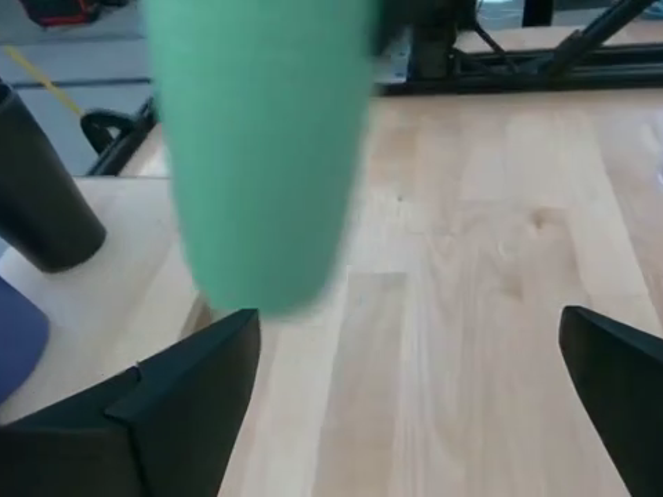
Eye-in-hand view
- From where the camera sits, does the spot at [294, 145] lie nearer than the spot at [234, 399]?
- no
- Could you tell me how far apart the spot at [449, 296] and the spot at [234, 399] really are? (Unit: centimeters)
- approximately 28.3 centimetres
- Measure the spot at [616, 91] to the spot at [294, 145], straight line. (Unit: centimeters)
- approximately 51.7 centimetres
